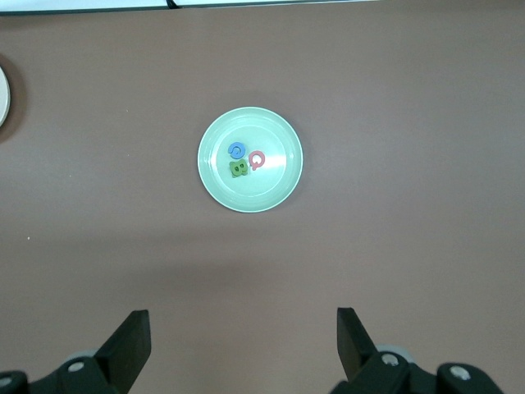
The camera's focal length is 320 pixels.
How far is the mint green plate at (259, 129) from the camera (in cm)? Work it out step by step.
Actual span ≈ 19.8 cm
Opposite edges: (250, 107), (250, 212)
Span in pixels = 212 - 107 = 105 px
Depth = focal length · actual span / span in pixels = 320 · 19.8 / 105 = 60.3 cm
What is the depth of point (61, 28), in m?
0.618
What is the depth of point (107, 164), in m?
0.625
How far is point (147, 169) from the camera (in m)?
0.624
